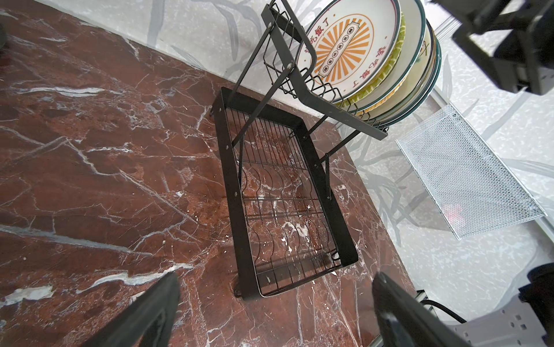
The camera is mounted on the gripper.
[request] Answer this for the image: the spot at pixel column 291, row 329 closer to the camera than the spot at pixel column 335, row 183?
[reply] yes
[request] Answer this for the image: the spot at pixel column 341, row 184 closer to the camera than the spot at pixel column 310, row 294?
[reply] no
[request] Estimate the distance from the camera to the spot at pixel column 236, row 297.
[reply] 12.4 inches
[request] The spot at pixel column 187, row 300 is how far from the camera?
[reply] 10.9 inches
[request] Can you measure the spot at pixel column 291, row 329 to the spot at pixel column 341, row 184?
[reply] 18.8 inches
[request] How much distance separates the camera from the spot at pixel column 69, row 172?
[reply] 10.4 inches
